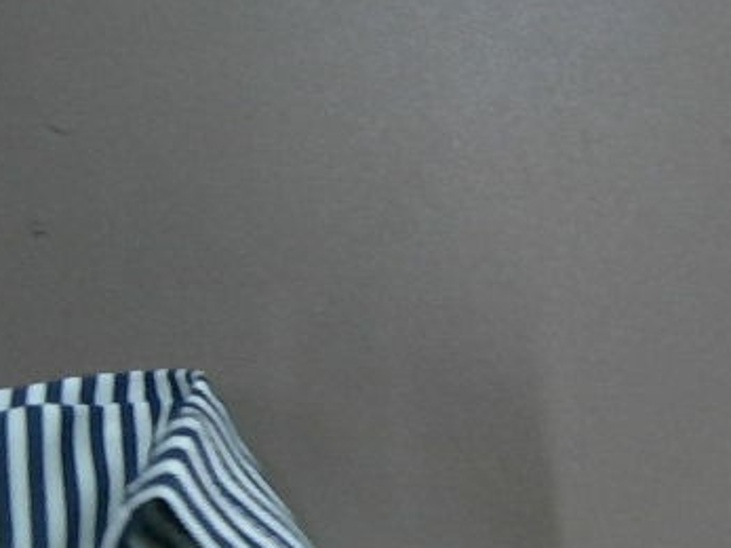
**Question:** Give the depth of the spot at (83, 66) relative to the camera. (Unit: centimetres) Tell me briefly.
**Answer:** The z-distance from the camera to the spot at (83, 66) is 21 centimetres.

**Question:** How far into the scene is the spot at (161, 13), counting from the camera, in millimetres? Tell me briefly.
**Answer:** The camera is separated from the spot at (161, 13) by 215 millimetres.

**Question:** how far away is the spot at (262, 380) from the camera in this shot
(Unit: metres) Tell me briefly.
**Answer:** From the viewpoint of this photo, the spot at (262, 380) is 0.20 metres away.

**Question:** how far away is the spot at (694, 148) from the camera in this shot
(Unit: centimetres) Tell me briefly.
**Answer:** The camera sees the spot at (694, 148) at a depth of 22 centimetres.

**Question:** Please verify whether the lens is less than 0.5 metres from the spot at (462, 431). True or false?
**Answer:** true

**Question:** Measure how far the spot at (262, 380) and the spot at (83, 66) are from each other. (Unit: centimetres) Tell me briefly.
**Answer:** As the crow flies, the spot at (262, 380) to the spot at (83, 66) is 7 centimetres.

